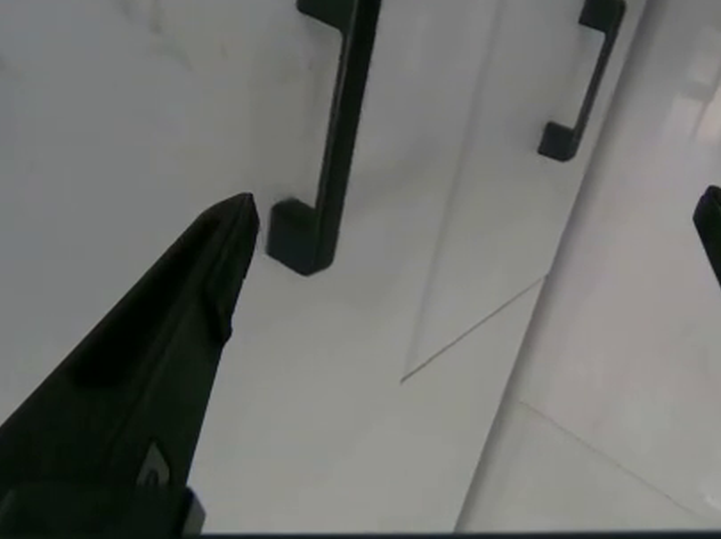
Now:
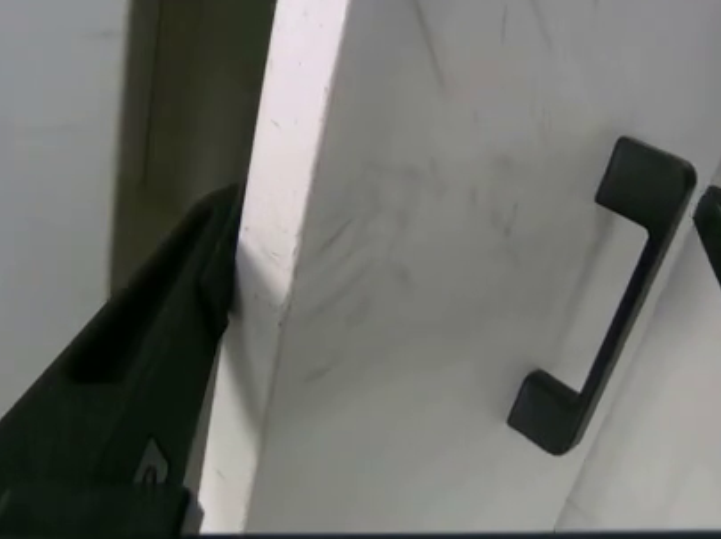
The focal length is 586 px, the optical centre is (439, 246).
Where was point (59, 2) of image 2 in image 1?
out of view
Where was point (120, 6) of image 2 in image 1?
out of view
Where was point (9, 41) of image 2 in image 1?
out of view
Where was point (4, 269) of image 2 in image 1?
out of view
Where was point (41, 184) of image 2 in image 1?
out of view
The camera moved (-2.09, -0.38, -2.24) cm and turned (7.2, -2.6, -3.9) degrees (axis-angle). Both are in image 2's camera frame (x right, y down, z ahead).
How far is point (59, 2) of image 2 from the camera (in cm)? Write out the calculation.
Same point in image 1: out of view, so can't triangulate
Depth by eye ~ 12.3 cm
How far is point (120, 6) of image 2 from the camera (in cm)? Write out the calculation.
Same point in image 1: out of view, so can't triangulate
Depth by eye ~ 13.1 cm
